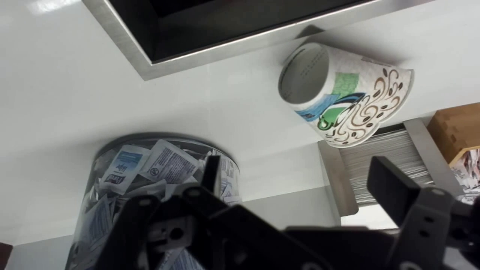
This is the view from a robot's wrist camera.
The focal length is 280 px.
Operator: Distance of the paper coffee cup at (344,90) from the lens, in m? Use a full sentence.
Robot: The paper coffee cup at (344,90) appears at a camera distance of 0.230 m.
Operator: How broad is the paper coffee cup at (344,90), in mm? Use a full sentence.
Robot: A gripper closing on the paper coffee cup at (344,90) needs an opening of about 115 mm.
